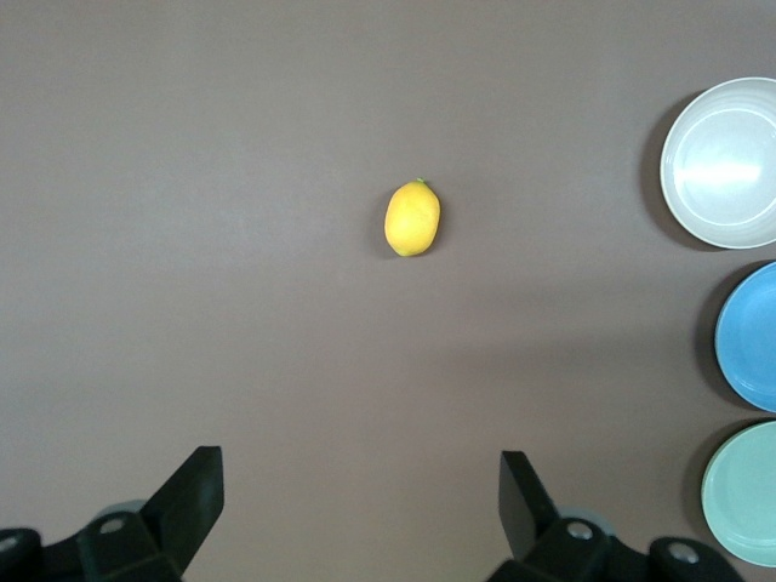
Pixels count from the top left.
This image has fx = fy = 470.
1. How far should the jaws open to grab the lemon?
~6.0 cm.
